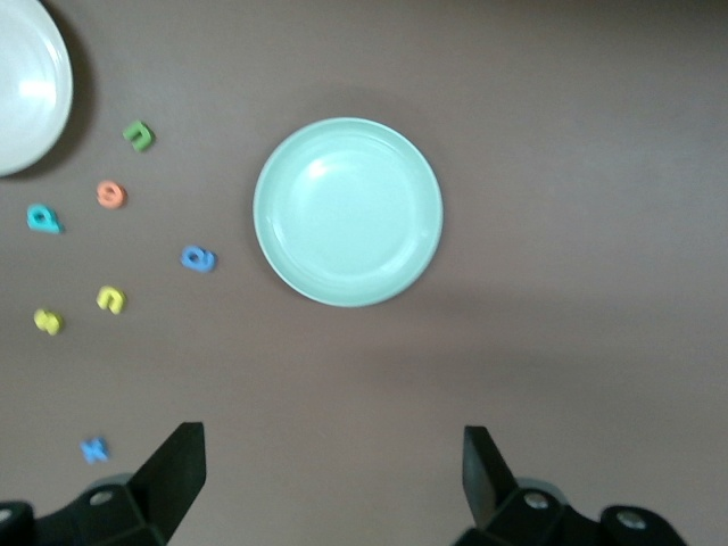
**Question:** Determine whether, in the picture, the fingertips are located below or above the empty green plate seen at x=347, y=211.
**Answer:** below

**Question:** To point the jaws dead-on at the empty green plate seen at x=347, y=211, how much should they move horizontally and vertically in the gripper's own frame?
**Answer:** left 0.8 centimetres, then up 9.2 centimetres

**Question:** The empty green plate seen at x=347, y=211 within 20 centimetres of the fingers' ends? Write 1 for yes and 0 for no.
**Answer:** 0

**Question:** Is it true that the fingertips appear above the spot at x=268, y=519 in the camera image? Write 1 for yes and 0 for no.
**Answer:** 1

